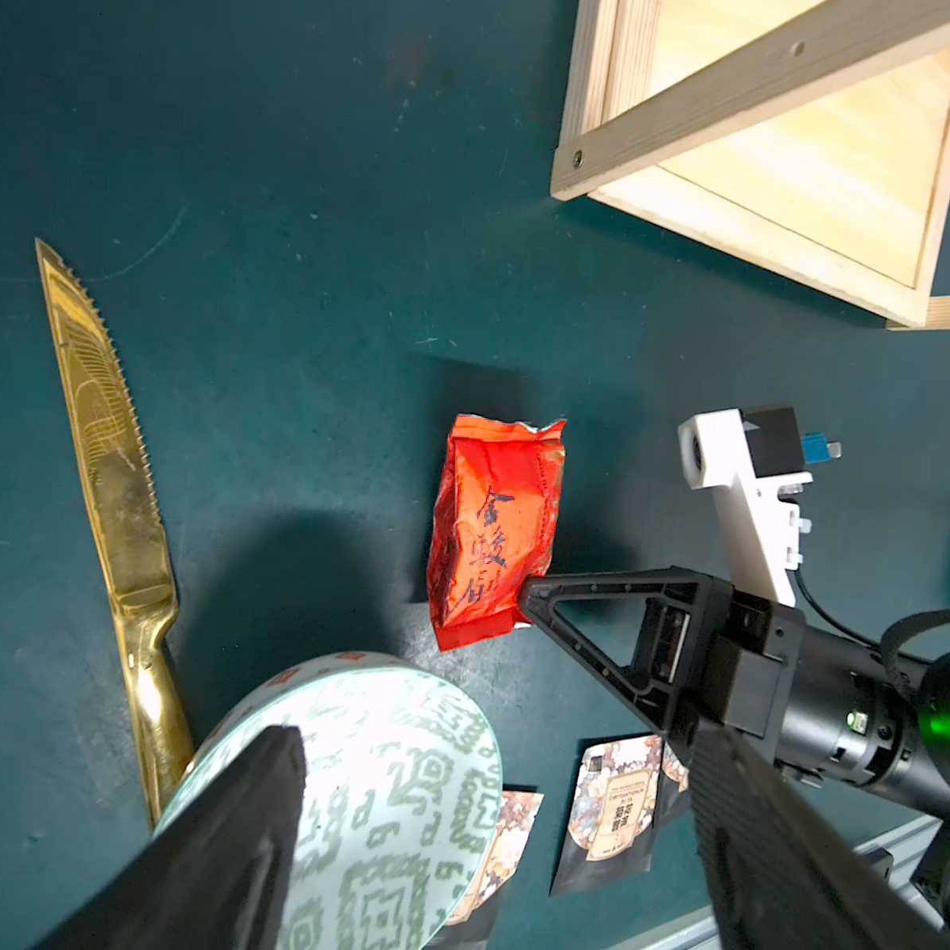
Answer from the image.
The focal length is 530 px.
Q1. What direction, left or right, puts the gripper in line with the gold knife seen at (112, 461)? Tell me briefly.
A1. Left, I think.

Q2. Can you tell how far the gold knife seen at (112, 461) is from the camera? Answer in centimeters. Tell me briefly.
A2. Looks like 17.6 centimeters.

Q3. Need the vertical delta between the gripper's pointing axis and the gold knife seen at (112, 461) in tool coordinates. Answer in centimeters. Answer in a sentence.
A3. That's 0.8 centimeters up, gripper frame.

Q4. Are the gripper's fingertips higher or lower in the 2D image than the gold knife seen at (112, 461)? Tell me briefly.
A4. In the 2D image, the gripper's fingertips appear lower than the gold knife seen at (112, 461).

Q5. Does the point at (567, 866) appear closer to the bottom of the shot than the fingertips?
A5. Yes.

